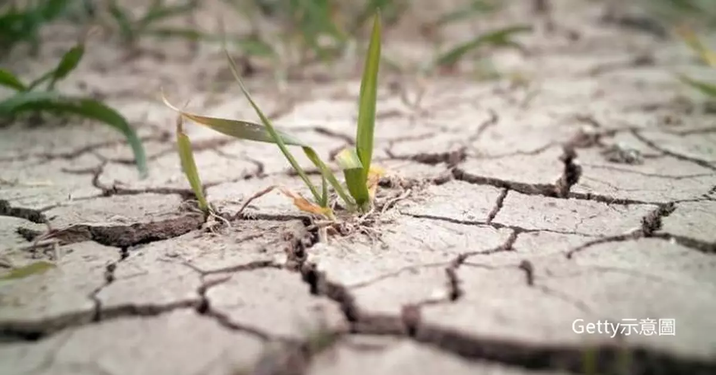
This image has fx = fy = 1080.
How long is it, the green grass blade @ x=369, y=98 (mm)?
89 mm
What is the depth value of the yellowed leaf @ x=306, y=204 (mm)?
581 mm
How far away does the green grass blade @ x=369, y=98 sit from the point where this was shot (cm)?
58.6 cm
